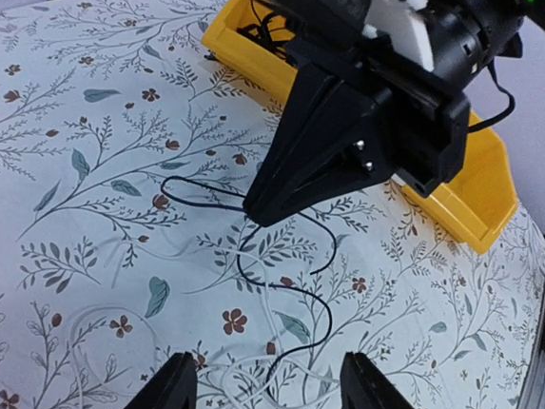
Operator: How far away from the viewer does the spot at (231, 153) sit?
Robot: roughly 10.3 inches
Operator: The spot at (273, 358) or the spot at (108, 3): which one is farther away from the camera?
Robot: the spot at (108, 3)
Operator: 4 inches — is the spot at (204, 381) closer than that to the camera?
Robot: no
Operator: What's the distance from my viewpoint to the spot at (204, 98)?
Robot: roughly 11.2 inches
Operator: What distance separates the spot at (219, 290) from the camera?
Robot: roughly 7.8 inches
